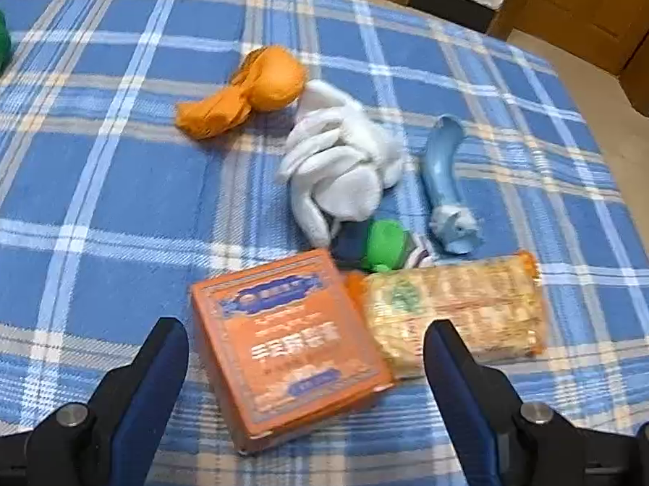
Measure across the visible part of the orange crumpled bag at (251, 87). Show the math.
Physical size ≈ 6.7 cm
Opposite edges: (180, 129), (300, 60)
Size in pixels = √((300 - 180)² + (129 - 60)²) = 138 px
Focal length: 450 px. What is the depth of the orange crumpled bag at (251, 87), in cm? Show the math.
Depth = focal length × physical size / size in pixels = 450 × 6.7 / 138 = 21.8 cm
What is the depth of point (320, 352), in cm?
11.8
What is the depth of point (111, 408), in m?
0.075
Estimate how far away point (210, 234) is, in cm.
18.4
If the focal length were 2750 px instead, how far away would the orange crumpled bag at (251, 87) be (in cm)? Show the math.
Depth = focal length × physical size / size in pixels = 2750 × 6.7 / 138 = 133.5 cm
